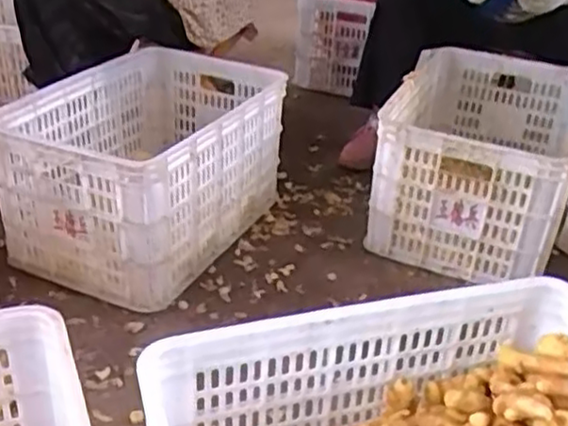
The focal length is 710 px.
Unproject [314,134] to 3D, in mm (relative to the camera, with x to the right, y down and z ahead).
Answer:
(77, -200, 1805)

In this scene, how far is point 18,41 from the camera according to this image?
5.043 feet

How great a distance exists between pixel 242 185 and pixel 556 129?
2.466ft

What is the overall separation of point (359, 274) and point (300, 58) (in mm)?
1004

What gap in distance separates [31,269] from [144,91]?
46.2 centimetres

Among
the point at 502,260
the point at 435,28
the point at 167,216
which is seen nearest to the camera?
the point at 167,216

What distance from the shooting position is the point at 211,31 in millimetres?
1577

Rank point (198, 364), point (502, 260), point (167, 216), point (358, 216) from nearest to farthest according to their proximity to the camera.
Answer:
point (198, 364) < point (167, 216) < point (502, 260) < point (358, 216)

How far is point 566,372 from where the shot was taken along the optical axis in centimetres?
83.7

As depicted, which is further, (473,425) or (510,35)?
(510,35)

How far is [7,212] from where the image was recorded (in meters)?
1.246

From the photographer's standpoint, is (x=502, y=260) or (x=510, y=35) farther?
(x=510, y=35)

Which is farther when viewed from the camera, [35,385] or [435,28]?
[435,28]

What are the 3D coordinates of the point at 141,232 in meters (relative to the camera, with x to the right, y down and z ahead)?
(-0.228, 0.031, 1.133)

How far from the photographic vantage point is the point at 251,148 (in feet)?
4.577

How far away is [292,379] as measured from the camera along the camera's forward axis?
2.653ft

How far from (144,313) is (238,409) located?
42.4 cm

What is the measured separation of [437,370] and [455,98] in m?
0.988

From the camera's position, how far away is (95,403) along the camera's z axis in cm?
102.5

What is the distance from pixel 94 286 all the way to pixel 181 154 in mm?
289

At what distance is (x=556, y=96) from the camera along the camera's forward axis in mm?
1614

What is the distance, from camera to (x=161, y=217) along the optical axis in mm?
1127

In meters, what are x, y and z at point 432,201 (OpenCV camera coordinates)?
(0.276, -0.022, 1.316)
